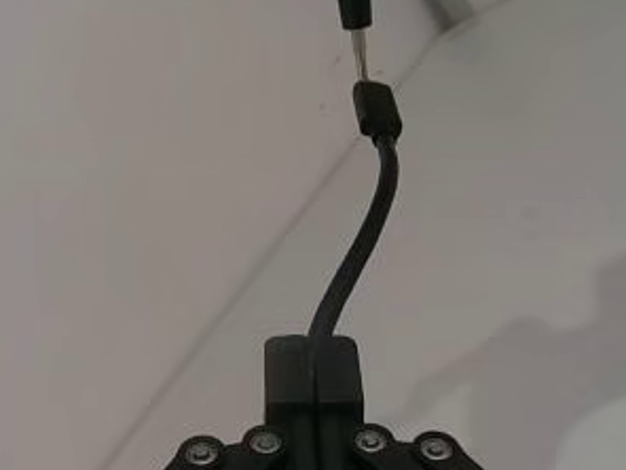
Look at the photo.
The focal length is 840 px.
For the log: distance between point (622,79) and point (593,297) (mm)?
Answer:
282 mm.
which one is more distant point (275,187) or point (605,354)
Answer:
Point (275,187).
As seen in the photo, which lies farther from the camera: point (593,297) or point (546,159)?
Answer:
Point (546,159).
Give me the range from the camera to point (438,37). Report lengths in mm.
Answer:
1113 mm.
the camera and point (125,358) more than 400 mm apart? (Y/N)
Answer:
Y.
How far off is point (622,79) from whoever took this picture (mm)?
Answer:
631 mm.
